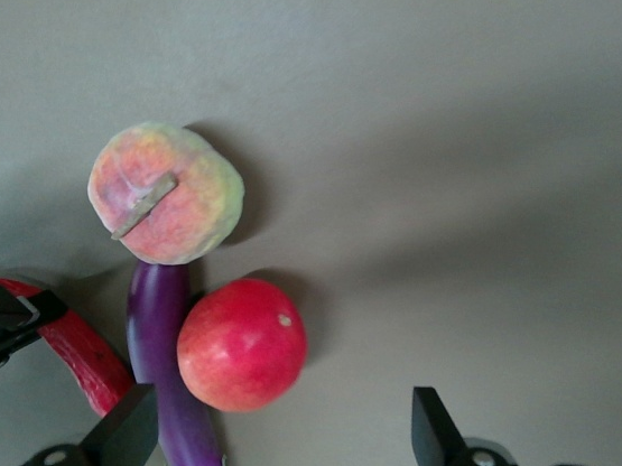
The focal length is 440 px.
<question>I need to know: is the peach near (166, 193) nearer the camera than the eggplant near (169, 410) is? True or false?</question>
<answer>true</answer>
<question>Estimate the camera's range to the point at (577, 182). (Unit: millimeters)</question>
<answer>I'd estimate 249 mm.</answer>
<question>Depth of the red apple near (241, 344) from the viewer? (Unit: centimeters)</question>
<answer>Around 23.6 cm.</answer>
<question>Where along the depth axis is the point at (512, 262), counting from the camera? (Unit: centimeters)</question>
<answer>I'd say 26.8 cm.</answer>
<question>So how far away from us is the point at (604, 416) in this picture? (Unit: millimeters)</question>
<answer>Roughly 293 mm.</answer>
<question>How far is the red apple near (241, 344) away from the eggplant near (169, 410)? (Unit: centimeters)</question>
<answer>The distance is about 9.8 cm.</answer>
